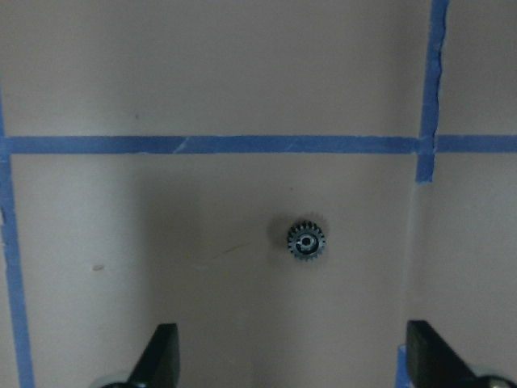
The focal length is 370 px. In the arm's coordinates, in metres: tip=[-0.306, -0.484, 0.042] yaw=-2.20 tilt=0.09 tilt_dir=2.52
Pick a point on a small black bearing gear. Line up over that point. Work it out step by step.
Small black bearing gear: at (305, 238)
Spot straight below the gripper: (282, 280)
Error right in the image ≈ 0.013 m
Error up in the image ≈ 0.025 m
Image right, in the arm's axes = (cos(yaw), sin(yaw)) = (cos(-2.20), sin(-2.20)) = (-0.589, -0.808)
Image up, in the arm's axes = (-sin(yaw), cos(yaw)) = (0.808, -0.589)
Move = error right × image right + error up × image up = 0.013 × (-0.589, -0.808) + 0.025 × (0.808, -0.589) = (0.013, -0.025) m
Target = tip + move = (-0.306, -0.484) + (0.013, -0.025) = (-0.293, -0.509) m
Distance to move = √(0.013² + (-0.025)²) = 0.028 m
Already lined up (within 0.02 m)? 0.028 ≥ 0.02, so no
